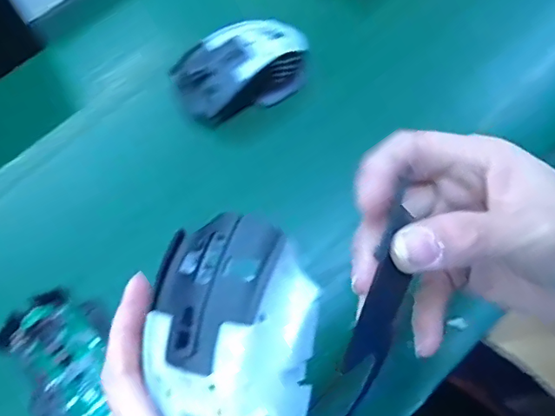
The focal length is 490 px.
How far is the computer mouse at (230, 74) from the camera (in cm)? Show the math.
Edge pixels: (175, 92), (308, 44)
Real span ≈ 11.4 cm
Span in the image = sqrt((308 - 175)^2 + (92 - 44)^2) = 141 px
Distance = focal length * real span / span in the image = 490 * 11.4 / 141 = 39.6 cm
